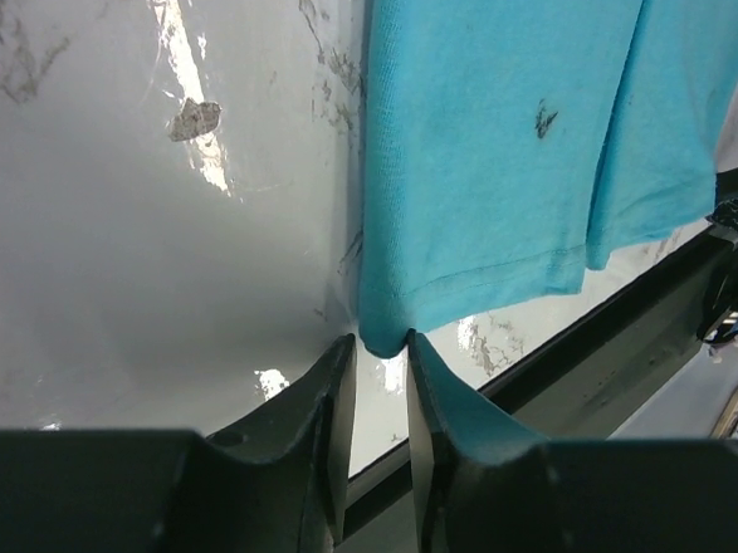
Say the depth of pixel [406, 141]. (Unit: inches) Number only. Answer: 4.9
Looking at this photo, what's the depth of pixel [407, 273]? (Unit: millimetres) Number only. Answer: 143
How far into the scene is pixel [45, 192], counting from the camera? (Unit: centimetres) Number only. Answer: 8.8
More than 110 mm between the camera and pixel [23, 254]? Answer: no
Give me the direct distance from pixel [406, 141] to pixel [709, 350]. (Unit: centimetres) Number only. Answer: 46.0
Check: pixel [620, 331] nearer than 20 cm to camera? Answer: no
